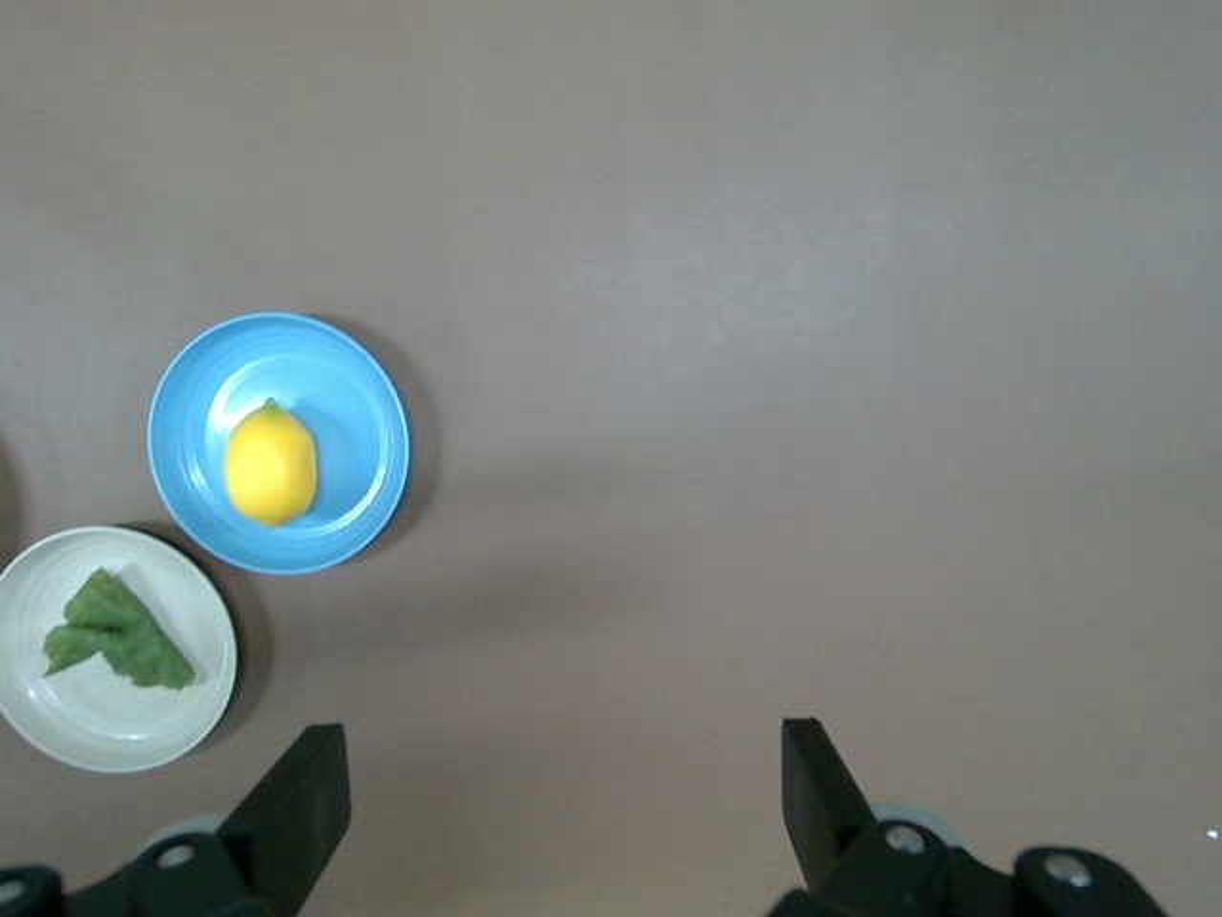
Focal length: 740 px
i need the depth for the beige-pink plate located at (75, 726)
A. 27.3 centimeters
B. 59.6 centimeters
B

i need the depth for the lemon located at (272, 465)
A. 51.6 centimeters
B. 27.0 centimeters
A

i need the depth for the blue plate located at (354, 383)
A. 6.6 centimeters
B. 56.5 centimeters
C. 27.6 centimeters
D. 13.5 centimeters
B

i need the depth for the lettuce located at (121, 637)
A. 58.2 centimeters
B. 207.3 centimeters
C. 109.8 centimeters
A

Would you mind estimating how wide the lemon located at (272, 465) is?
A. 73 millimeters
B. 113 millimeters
A

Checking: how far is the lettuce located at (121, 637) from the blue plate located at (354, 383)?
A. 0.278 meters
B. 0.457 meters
A

